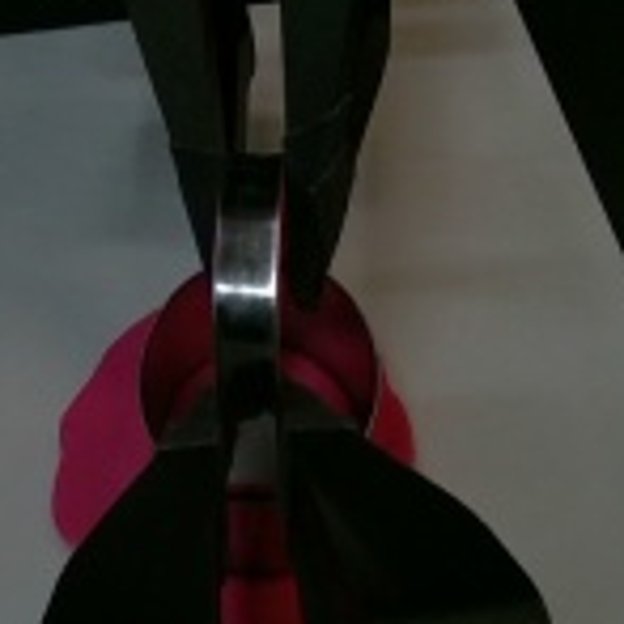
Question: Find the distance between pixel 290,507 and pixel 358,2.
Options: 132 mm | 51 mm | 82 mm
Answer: 82 mm

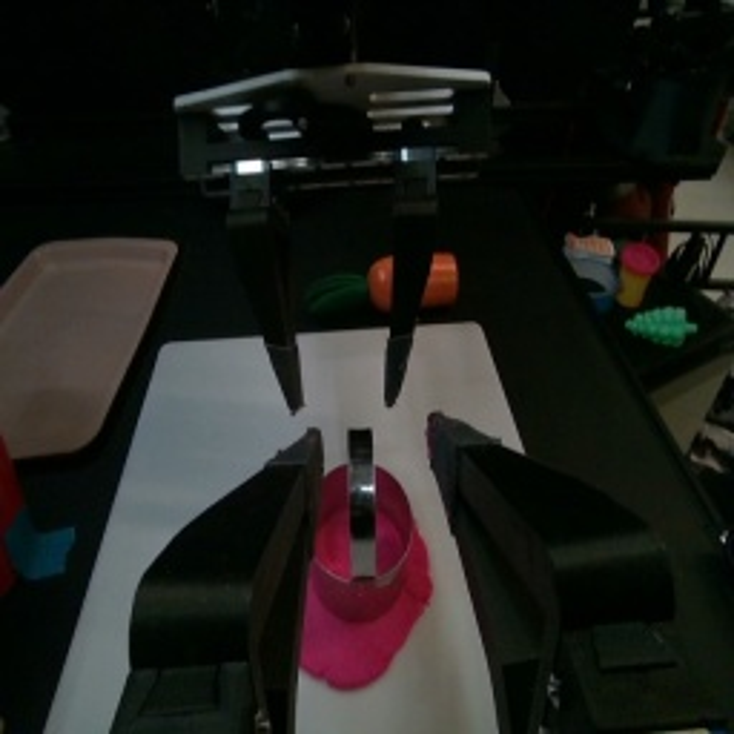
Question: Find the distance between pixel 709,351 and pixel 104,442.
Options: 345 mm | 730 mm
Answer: 730 mm

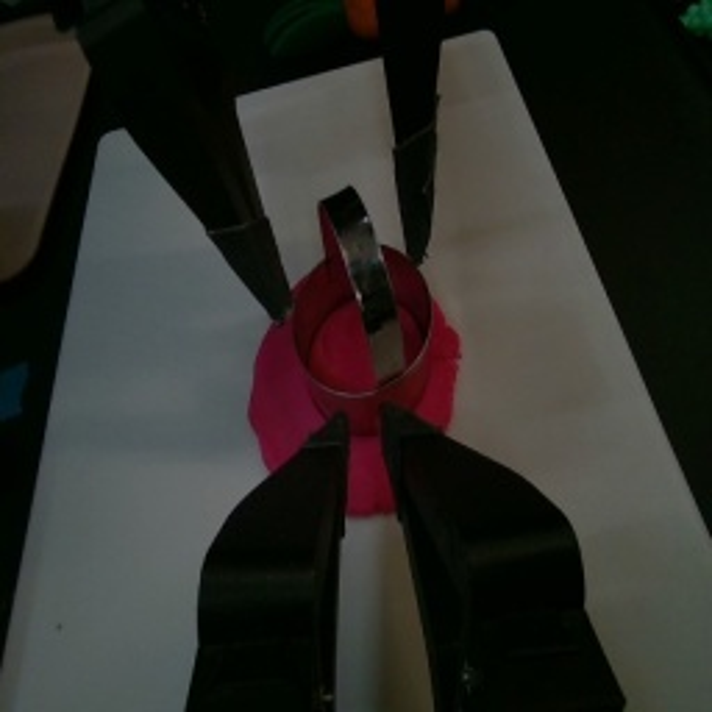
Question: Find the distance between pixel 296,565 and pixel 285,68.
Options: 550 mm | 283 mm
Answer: 283 mm

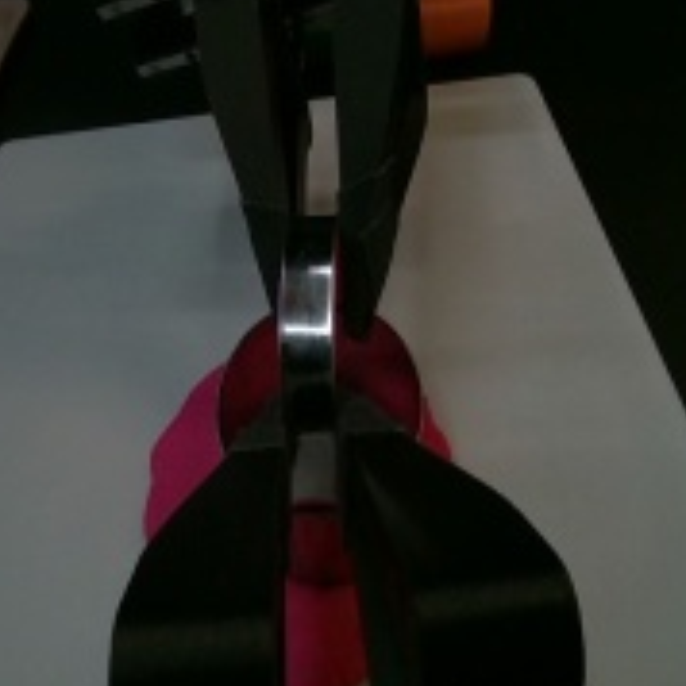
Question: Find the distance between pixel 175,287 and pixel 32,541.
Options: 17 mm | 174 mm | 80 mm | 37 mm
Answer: 80 mm

